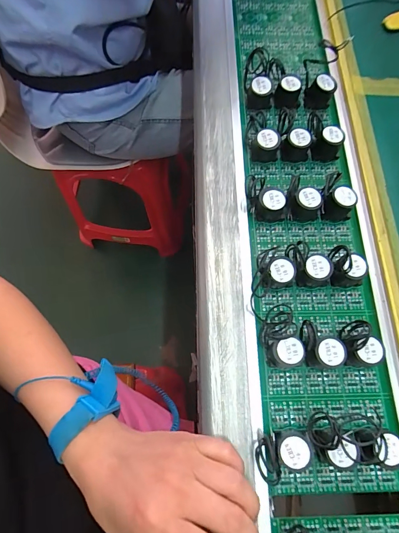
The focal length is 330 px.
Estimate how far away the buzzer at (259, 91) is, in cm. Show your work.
Opposite edges: (259, 75), (259, 110)
Physical size ≈ 3.6 cm
Size in pixels = 110 − 75 = 35 px
Depth = focal length × physical size / size in pixels = 330 × 3.6 / 35 = 33.9 cm
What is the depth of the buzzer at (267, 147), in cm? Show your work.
Opposite edges: (265, 128), (265, 163)
Physical size ≈ 3.5 cm
Size in pixels = 163 − 128 = 35 px
Depth = focal length × physical size / size in pixels = 330 × 3.5 / 35 = 33.0 cm
